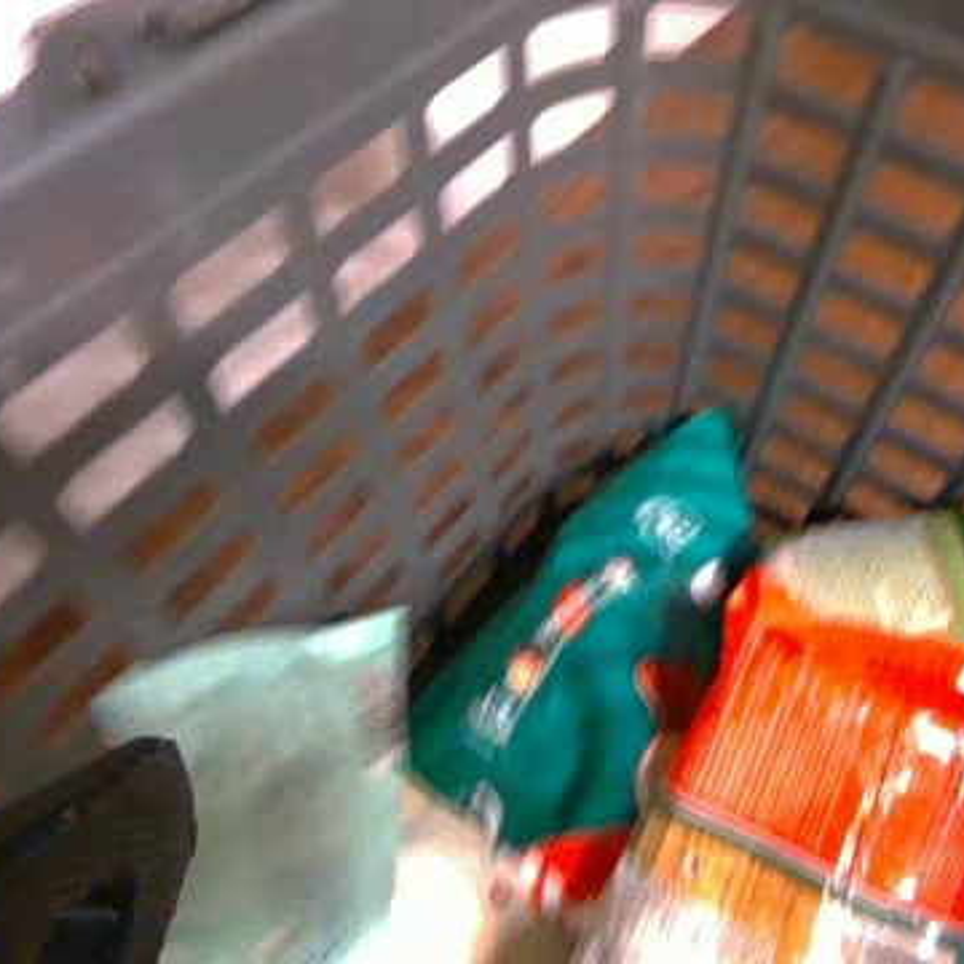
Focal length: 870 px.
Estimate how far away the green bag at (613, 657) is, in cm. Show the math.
True size ~ 13.2 cm
Edges: (485, 822), (743, 493)
Size in pixels = sqrt((743 - 485)**2 + (822 - 493)**2) = 418 px
Depth = focal length * true size / size in pixels = 870 * 13.2 / 418 = 27.5 cm
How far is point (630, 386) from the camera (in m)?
0.331
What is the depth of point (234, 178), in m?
0.161
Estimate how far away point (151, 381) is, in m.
0.169
